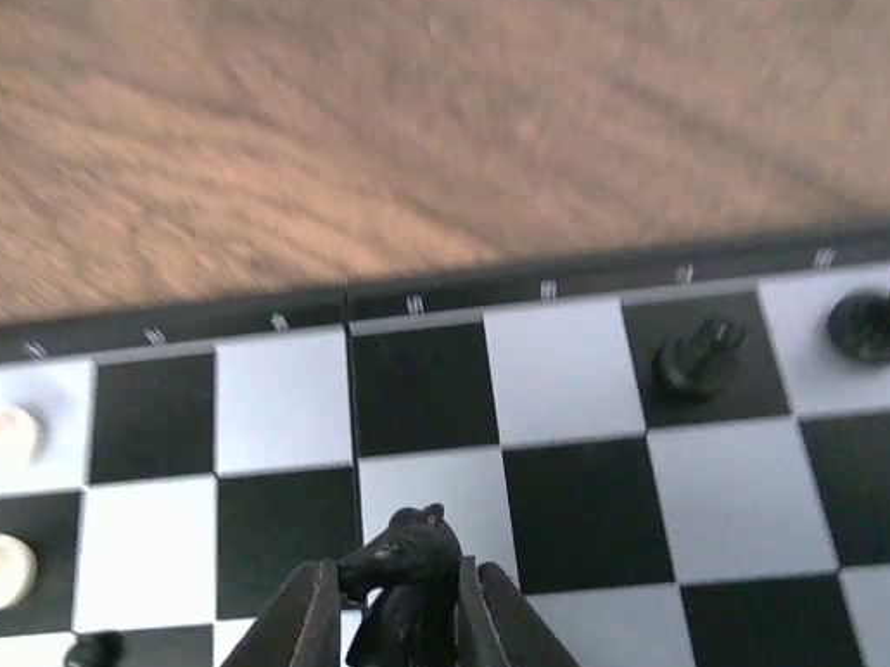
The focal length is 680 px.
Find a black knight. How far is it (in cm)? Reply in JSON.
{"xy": [398, 638], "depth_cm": 8.6}
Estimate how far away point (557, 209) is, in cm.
18.6
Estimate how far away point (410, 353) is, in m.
0.159
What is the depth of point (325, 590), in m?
0.086
